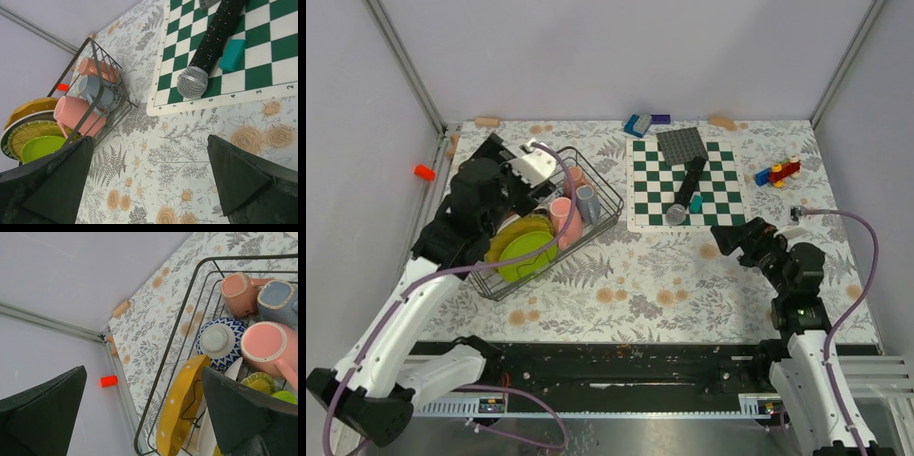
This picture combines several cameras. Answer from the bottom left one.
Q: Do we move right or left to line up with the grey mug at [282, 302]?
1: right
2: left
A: 1
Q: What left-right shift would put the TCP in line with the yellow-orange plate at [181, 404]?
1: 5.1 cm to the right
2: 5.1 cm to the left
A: 1
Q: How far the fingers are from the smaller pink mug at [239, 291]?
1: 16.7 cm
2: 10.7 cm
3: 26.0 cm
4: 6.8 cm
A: 3
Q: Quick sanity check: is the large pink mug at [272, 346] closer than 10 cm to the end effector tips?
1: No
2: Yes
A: 1
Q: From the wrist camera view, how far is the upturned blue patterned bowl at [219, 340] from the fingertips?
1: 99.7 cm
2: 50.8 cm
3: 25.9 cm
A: 3
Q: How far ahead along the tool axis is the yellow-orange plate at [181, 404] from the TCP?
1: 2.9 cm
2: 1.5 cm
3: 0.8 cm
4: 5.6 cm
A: 1
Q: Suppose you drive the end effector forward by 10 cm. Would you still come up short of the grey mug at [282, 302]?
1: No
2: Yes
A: 2
